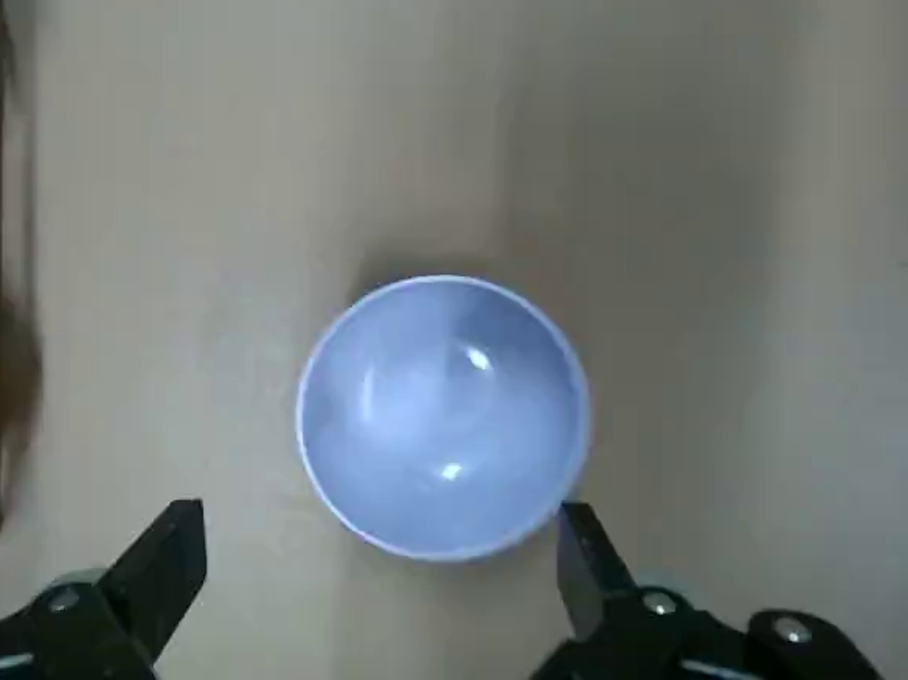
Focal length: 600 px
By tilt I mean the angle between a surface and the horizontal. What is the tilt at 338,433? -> 51 deg.
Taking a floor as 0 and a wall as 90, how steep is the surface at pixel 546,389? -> 52 deg.
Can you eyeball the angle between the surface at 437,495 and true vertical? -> 46 deg.
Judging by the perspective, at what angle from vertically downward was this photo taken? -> 8 deg.
